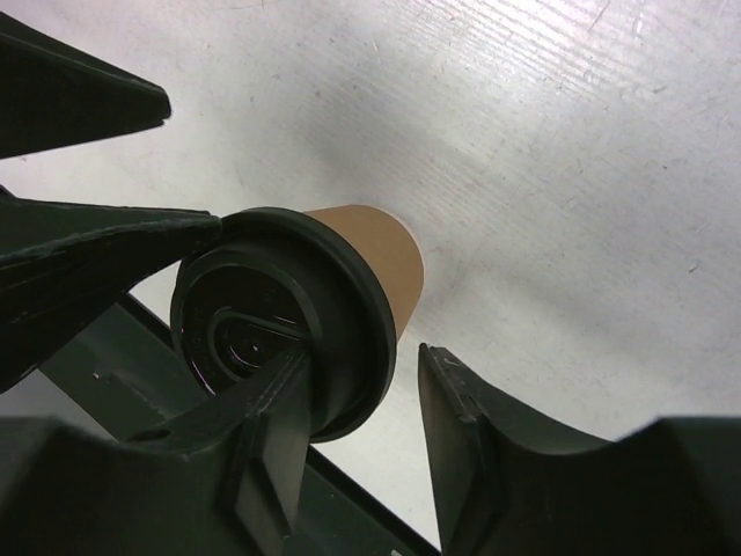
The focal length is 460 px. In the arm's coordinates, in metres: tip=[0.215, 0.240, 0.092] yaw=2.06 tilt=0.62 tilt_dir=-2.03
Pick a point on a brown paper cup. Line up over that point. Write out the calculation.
Brown paper cup: pixel (382, 240)
Going straight down, the gripper lands at: (359, 334)
Error right in the image ≈ -0.010 m (measured in the arm's xy plane; from this camera angle, the point appears right of the landing spot)
Error up in the image ≈ 0.018 m
Image right, in the arm's axes = (cos(yaw), sin(yaw)) = (cos(2.06), sin(2.06)) = (-0.470, 0.883)
Image up, in the arm's axes = (-sin(yaw), cos(yaw)) = (-0.883, -0.470)
Move = error right × image right + error up × image up = -0.010 × (-0.470, 0.883) + 0.018 × (-0.883, -0.470) = (-0.011, -0.017) m
Target = tip + move = (0.215, 0.240) + (-0.011, -0.017) = (0.204, 0.223) m
Distance to move = √((-0.011)² + (-0.017)²) = 0.02025 m
Lined up to begin with (within 0.02 m)? 0.02025 ≥ 0.02, so no
